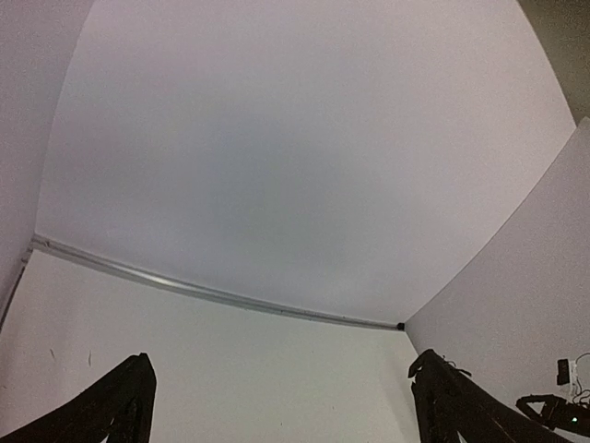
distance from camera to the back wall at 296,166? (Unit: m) Somewhere near 0.56 m.
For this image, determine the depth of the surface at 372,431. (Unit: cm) Maybe 57 cm.
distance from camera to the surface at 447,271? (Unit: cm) Looks like 91 cm.
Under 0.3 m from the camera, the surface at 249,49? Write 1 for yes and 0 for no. 0
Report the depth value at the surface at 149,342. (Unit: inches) It's 19 in away.
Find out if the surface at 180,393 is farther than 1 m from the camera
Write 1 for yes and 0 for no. 0
